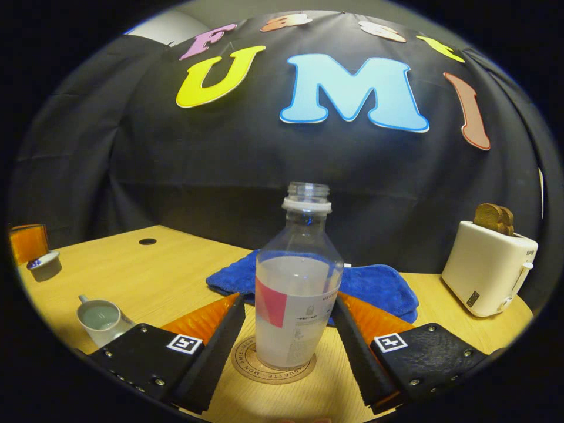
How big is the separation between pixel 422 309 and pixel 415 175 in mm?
310

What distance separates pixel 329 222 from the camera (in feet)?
1.365

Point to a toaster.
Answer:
(488, 275)

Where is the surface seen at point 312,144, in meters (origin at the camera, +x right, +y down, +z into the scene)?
(0.068, -0.172, 0.398)

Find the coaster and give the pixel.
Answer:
[274,368]

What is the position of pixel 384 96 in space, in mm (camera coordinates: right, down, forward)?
(243, -318, 321)

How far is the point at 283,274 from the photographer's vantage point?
9.9cm

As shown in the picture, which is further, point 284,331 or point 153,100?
point 153,100

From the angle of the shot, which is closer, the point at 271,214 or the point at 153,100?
the point at 271,214

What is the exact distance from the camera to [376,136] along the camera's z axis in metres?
0.348

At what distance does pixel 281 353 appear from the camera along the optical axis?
106mm

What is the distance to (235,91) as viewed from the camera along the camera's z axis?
0.435m

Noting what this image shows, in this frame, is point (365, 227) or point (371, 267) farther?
point (365, 227)

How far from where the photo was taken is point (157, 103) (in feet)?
1.770

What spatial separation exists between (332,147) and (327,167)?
0.180 ft

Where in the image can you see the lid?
[44,265]

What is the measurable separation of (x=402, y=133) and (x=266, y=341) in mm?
473

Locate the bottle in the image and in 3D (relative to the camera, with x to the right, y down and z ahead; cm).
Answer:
(298, 305), at (0.9, 6.2, 9.7)

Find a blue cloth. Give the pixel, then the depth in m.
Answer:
(379, 288), 0.260 m

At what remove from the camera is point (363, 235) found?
39.5cm

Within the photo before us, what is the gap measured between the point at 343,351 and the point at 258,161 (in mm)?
457

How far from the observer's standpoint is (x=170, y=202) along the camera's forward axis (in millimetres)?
565

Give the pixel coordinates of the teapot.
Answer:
[100,320]
